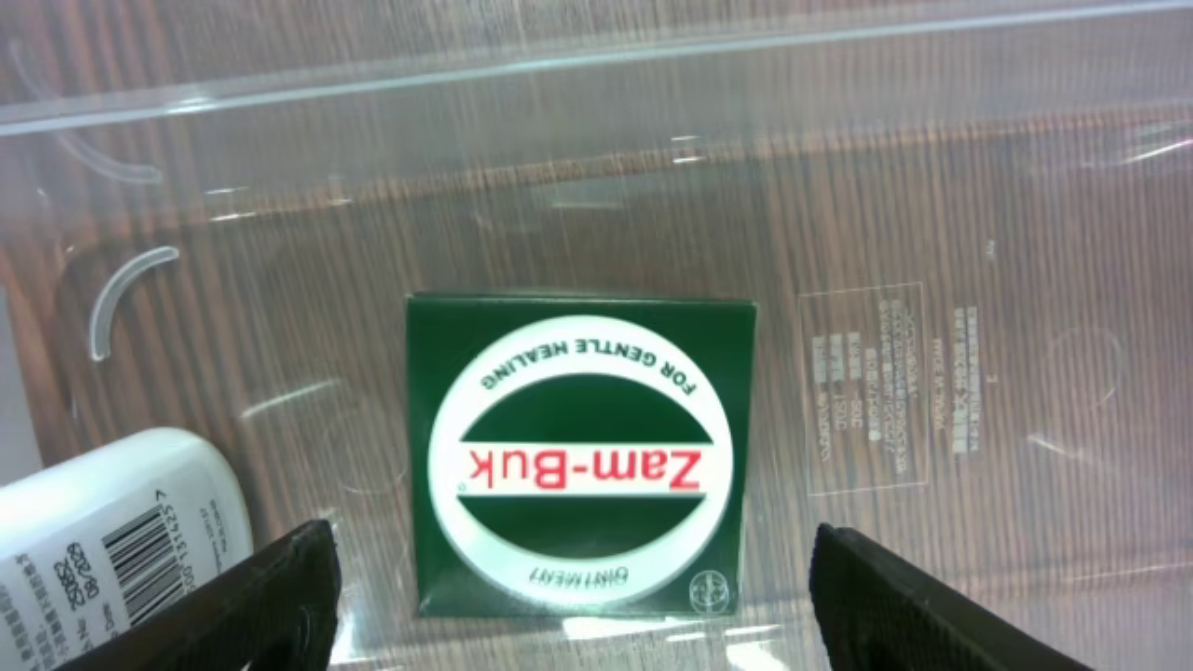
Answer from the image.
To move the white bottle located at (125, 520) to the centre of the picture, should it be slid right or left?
right
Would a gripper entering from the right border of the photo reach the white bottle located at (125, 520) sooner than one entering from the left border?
no
